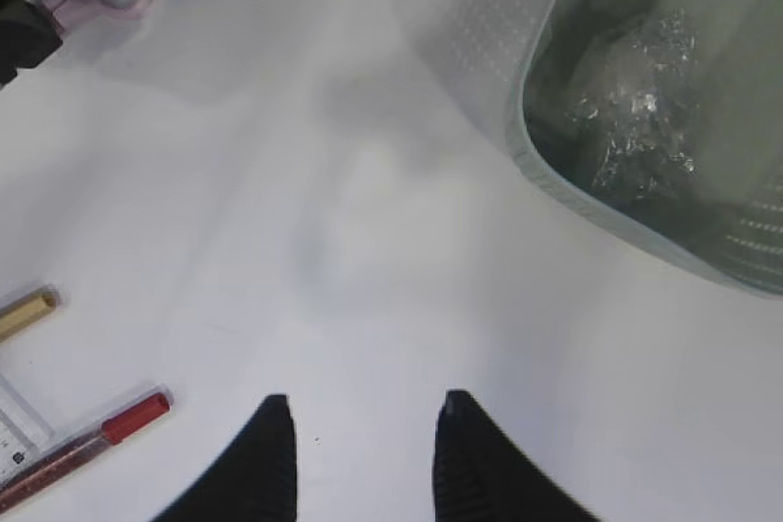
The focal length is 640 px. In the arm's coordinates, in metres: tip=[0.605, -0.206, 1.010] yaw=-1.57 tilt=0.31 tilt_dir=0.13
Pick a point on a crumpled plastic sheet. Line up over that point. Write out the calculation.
Crumpled plastic sheet: pixel (625, 90)
Spot straight below the gripper: (369, 275)
Gap right in the image ~ 0.115 m
Gap up in the image ~ 0.087 m
Image right, in the arm's axes = (cos(yaw), sin(yaw)) = (cos(-1.57), sin(-1.57)) = (0.001, -1.000)
Image up, in the arm's axes = (-sin(yaw), cos(yaw)) = (1.000, 0.001)
Move = gap right * image right + gap up * image up = 0.115 * (0.001, -1.000) + 0.087 * (1.000, 0.001) = (0.087, -0.115) m
New position = tip + move = (0.605, -0.206) + (0.087, -0.115) = (0.692, -0.321) m
Distance to move = sqrt(0.087**2 + (-0.115)**2) = 0.144 m
Lined up to begin with (within 0.02 m)? 0.144 >= 0.02, so no
